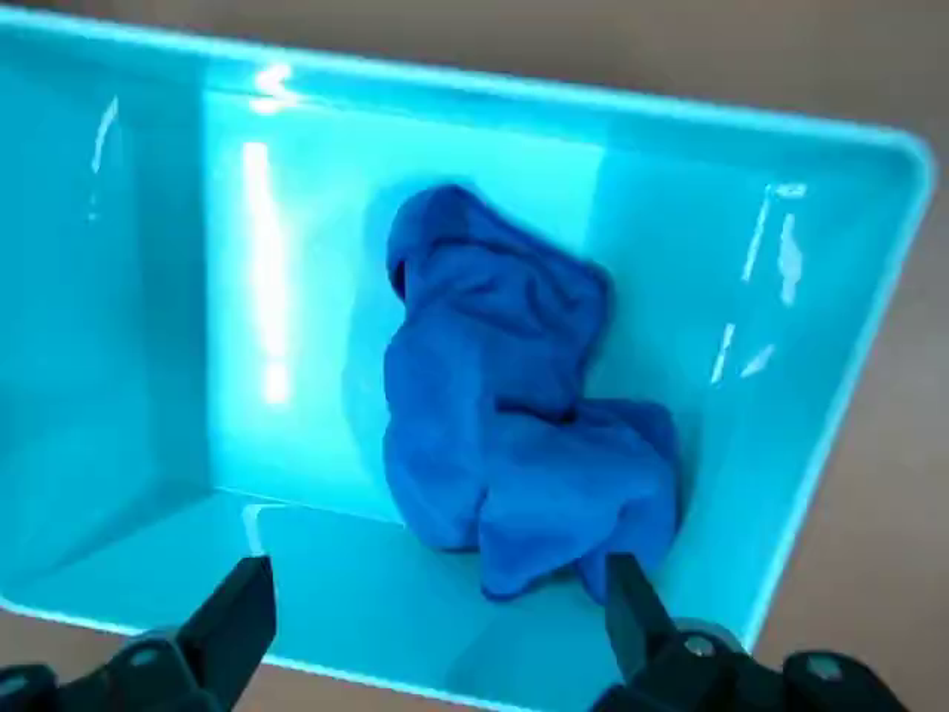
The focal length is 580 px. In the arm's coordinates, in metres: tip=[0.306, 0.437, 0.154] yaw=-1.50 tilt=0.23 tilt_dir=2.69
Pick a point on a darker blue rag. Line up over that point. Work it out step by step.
Darker blue rag: pixel (531, 473)
Spot straight below the gripper: (478, 434)
Offset right in the image ~ 0.022 m
Offset up in the image ~ -0.020 m
Image right, in the arm's axes = (cos(yaw), sin(yaw)) = (cos(-1.50), sin(-1.50)) = (0.071, -0.997)
Image up, in the arm's axes = (-sin(yaw), cos(yaw)) = (0.997, 0.071)
Move = offset right * image right + offset up * image up = 0.022 * (0.071, -0.997) + (-0.020) * (0.997, 0.071) = (-0.018, -0.023) m
Target = tip + move = (0.306, 0.437) + (-0.018, -0.023) = (0.288, 0.414) m
Distance to move = sqrt((-0.018)**2 + (-0.023)**2) = 0.029 m
Already lined up (within 0.02 m)? 0.029 >= 0.02, so no
